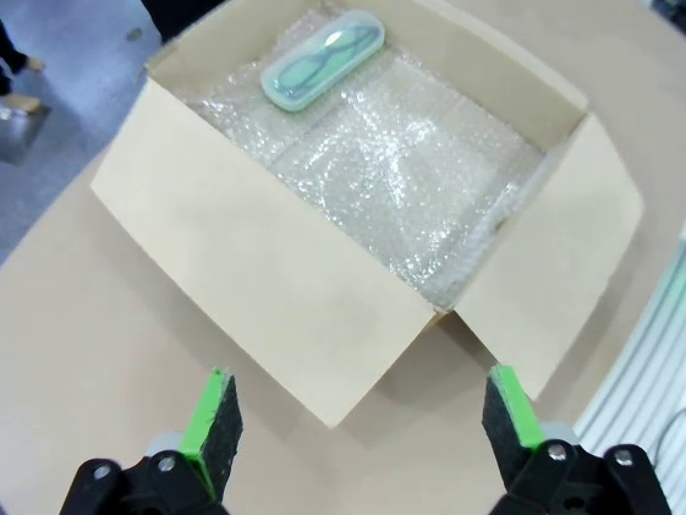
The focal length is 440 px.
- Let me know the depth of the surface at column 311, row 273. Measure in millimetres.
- It's roughly 336 mm from the lens.
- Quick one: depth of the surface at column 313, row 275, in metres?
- 0.335 m from the camera.
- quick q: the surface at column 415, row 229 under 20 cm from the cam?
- no
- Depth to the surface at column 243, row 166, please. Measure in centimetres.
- Approximately 35.1 cm.
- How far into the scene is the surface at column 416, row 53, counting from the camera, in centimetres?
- Approximately 47.5 cm.
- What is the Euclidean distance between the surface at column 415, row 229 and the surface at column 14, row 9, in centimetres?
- Best guess: 288.0 cm.
